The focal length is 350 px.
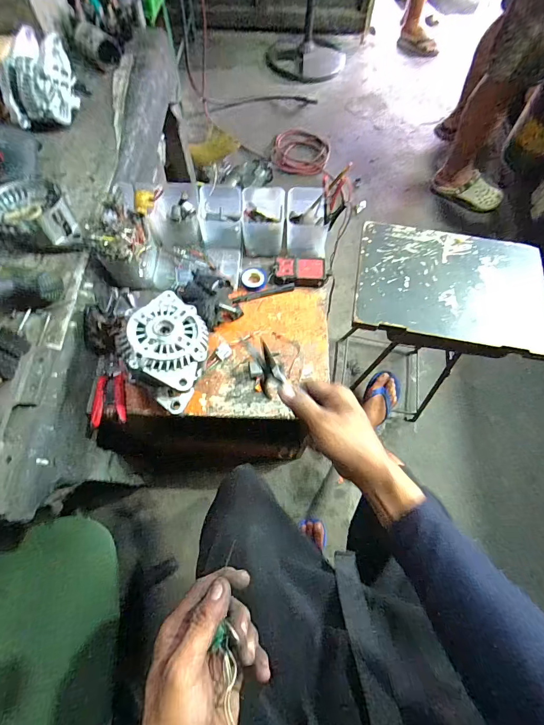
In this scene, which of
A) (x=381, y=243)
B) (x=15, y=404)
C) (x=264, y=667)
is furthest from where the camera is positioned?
(x=381, y=243)

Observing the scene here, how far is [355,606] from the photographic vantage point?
1.434 ft

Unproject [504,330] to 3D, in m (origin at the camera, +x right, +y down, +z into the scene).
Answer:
(0.466, -0.064, 0.697)

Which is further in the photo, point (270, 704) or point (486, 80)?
point (486, 80)

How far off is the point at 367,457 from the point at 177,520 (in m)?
0.851

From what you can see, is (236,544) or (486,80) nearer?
(236,544)

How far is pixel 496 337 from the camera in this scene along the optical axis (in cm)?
69.0

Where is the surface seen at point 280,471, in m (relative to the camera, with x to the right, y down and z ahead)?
(0.027, 0.337, 1.075)

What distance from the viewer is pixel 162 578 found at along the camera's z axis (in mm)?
944

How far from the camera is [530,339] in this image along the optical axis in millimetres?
681

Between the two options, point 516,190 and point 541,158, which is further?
point 516,190

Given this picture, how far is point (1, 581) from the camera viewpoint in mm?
673

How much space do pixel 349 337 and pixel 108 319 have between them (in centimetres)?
83.8

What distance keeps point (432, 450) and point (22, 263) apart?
3.969 feet

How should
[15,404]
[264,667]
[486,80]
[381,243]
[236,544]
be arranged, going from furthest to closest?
[486,80], [381,243], [15,404], [236,544], [264,667]

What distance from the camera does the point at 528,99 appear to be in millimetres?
1497

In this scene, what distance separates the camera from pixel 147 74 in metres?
0.926

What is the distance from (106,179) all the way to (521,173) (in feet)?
6.101

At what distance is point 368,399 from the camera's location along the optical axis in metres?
1.082

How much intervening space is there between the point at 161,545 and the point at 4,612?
37.9cm

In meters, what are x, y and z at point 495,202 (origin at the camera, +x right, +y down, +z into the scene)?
(1.028, -0.737, 1.600)

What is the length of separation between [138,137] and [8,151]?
11.43 inches

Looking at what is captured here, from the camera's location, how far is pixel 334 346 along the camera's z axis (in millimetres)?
1260
